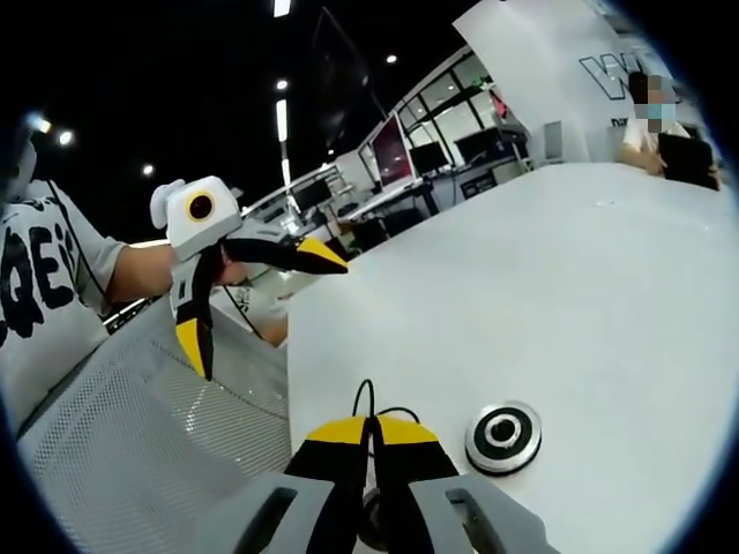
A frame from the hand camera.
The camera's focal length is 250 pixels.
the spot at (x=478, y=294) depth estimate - 25 centimeters
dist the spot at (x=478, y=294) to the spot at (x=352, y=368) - 15 centimeters
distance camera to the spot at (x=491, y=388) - 14 centimeters
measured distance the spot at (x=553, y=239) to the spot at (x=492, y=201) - 35 centimeters
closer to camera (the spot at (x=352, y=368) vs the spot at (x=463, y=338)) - the spot at (x=463, y=338)
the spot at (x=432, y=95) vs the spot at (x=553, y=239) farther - the spot at (x=432, y=95)
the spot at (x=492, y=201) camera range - 56 centimeters
